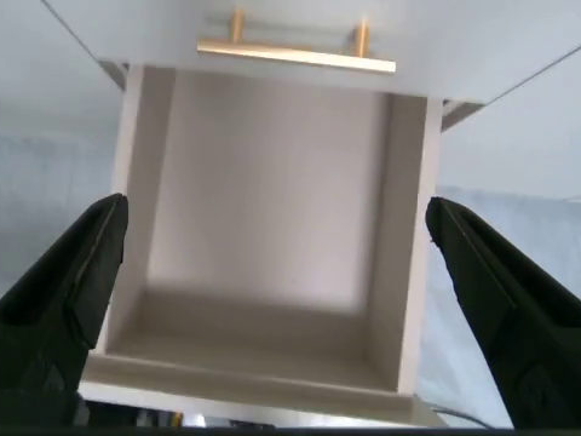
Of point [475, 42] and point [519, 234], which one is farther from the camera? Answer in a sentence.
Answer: For point [519, 234] versus point [475, 42], the deeper object is point [519, 234].
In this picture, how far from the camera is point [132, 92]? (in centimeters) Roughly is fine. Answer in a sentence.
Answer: Measured from the camera, point [132, 92] is 45 centimetres away.
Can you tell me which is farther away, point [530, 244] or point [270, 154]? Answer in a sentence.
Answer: For point [530, 244] versus point [270, 154], the deeper object is point [530, 244].
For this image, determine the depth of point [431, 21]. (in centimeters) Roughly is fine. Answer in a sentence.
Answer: The distance between the lens and point [431, 21] is 28 centimetres.
